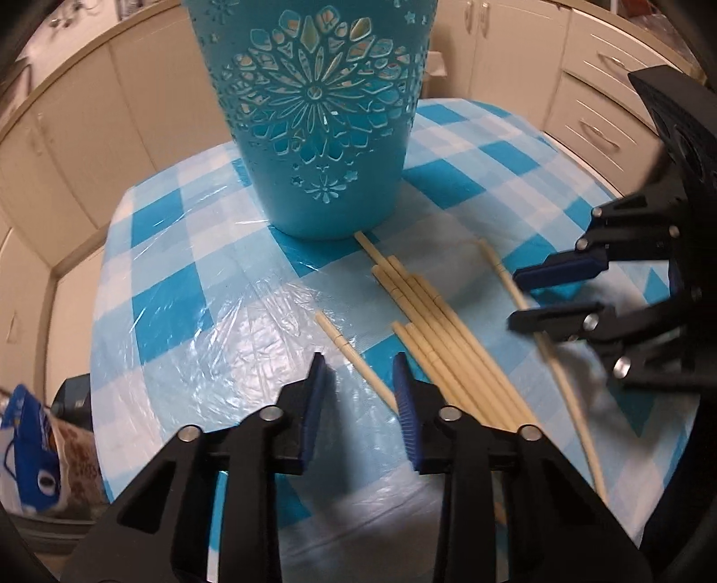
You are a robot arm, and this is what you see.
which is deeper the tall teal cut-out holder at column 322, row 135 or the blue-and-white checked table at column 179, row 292 The blue-and-white checked table.
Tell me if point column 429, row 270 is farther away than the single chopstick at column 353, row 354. Yes.
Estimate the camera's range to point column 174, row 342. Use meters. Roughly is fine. About 0.13 m.
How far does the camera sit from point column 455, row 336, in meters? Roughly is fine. About 0.13 m.
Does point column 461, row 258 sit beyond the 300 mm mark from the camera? No.
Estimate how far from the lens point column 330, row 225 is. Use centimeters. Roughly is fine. About 16 cm.
